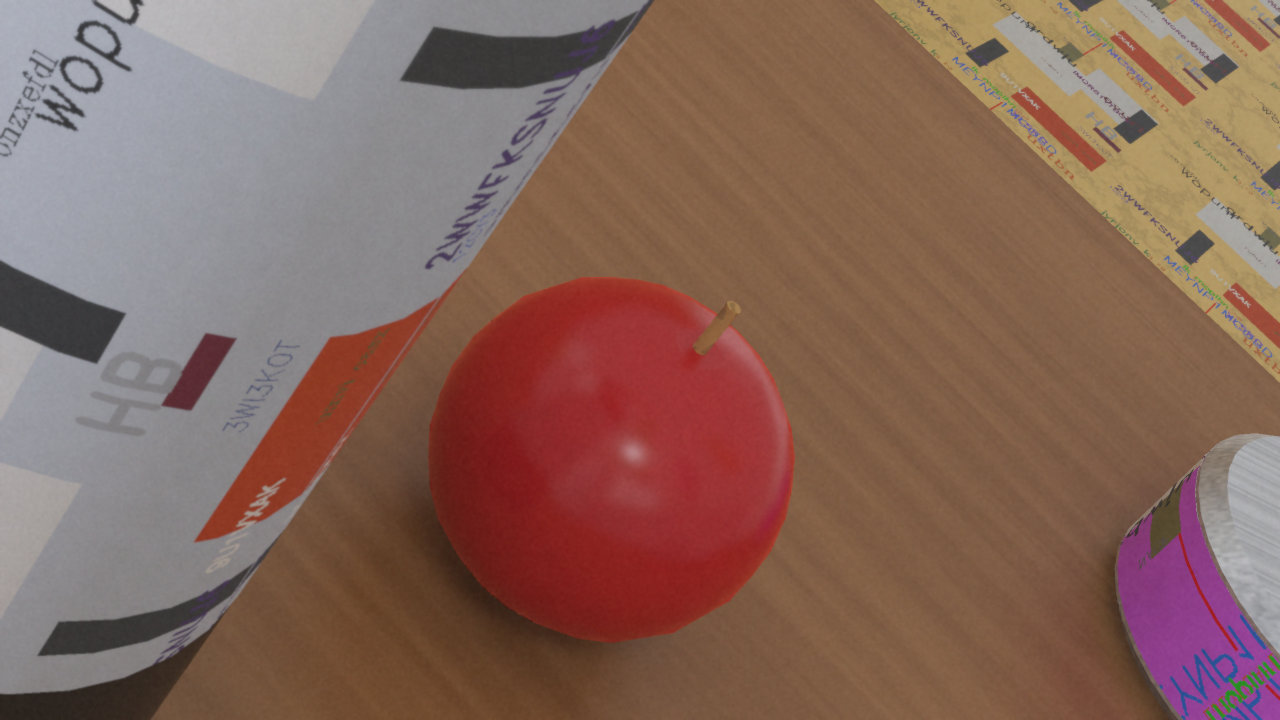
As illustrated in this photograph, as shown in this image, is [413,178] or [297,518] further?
[297,518]

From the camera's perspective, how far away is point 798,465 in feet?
1.493

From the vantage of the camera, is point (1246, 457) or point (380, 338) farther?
point (1246, 457)

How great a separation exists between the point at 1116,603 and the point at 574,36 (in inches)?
11.47

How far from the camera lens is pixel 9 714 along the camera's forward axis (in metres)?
0.275

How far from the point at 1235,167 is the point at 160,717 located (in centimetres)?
242.3

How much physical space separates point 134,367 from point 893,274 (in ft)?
1.016

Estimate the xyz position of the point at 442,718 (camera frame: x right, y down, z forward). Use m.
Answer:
(-0.031, 0.056, 0.361)

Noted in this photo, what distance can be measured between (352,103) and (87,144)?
0.025 meters

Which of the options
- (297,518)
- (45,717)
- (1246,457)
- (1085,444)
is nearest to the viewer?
(45,717)

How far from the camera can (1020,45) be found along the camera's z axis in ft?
8.318

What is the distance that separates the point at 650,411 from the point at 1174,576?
0.509 feet

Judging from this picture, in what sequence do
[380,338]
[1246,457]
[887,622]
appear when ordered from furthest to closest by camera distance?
[1246,457] → [887,622] → [380,338]

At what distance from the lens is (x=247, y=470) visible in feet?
0.840

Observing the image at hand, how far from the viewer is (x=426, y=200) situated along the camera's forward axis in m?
0.231

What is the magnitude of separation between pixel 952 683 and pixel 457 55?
0.818 ft

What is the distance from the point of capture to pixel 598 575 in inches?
13.98

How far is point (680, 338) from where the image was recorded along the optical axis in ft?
1.192

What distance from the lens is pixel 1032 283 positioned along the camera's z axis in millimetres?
555

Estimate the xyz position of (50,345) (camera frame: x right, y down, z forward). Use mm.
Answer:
(-59, -1, 231)

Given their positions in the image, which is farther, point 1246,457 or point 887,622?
point 1246,457

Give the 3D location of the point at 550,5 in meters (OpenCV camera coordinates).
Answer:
(-0.008, -0.033, 0.215)

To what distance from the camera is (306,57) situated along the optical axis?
0.209 metres
